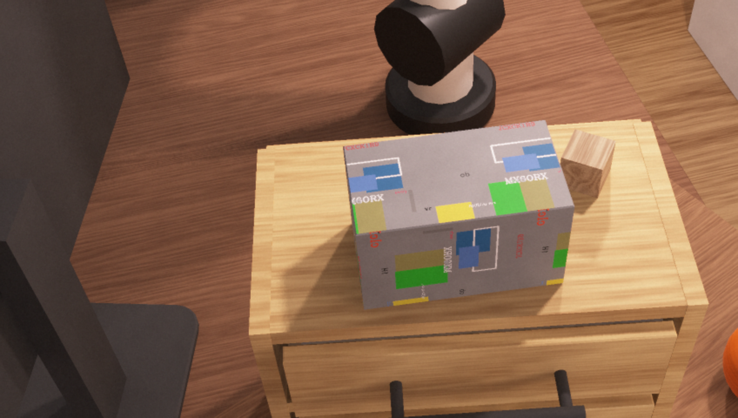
Looking at this photo, would you say the block seen at (587,162) is nearer to the camera than pixel (721,109)?
(A) Yes (B) No
A
At what distance from the camera does pixel (335,246) appear?
(A) 1.040m (B) 1.689m (C) 2.742m (D) 0.641m
D
Camera-to-box seen at (458,213) range?
(A) 0.349m (B) 0.556m
B
How much more distant from the viewpoint is pixel (246,213) than pixel (105,350)?
(A) 0.131m (B) 0.185m
B
For this image, determine the depth of pixel (177,200).
(A) 2.131m (B) 1.040m
B
How far away does pixel (680,270) sit from the point where this was shot?
(A) 0.154m (B) 0.611m (C) 0.307m
B
